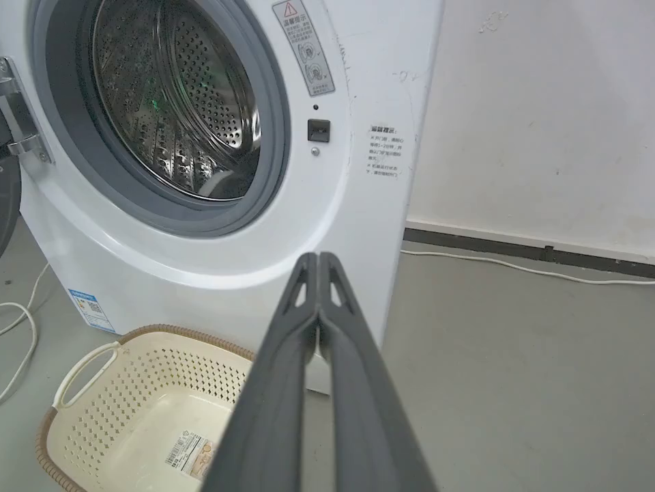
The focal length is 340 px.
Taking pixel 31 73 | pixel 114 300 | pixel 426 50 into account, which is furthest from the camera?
pixel 114 300

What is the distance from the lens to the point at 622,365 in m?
0.704

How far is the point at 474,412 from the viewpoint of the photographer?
2.047 feet

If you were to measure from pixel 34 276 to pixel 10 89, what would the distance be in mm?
677

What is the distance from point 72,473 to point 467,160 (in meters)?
1.014

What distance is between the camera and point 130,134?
0.557 m

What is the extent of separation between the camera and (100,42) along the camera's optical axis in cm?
47.8

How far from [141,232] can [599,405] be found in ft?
2.959

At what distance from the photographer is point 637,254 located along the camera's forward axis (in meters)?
0.900

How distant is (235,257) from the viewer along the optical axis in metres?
0.506

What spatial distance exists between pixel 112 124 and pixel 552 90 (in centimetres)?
90.9

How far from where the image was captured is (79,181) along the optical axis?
1.710 feet

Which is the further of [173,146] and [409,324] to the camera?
[409,324]

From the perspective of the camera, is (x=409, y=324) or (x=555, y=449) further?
(x=409, y=324)

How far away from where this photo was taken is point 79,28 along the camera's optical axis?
0.442 m

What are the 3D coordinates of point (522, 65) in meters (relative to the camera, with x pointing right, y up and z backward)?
(0.436, 0.401, -0.783)

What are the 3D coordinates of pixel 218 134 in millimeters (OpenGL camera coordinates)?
(-168, 172, -523)

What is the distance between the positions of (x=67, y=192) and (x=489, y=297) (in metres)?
0.929

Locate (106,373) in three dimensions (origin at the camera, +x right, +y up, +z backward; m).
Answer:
(-0.367, -0.210, -0.522)

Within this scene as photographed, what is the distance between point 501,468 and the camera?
547 millimetres

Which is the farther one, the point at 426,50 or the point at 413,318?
the point at 413,318

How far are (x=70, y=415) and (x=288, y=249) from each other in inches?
16.49

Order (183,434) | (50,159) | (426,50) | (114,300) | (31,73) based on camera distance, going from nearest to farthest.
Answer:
1. (426,50)
2. (31,73)
3. (50,159)
4. (183,434)
5. (114,300)
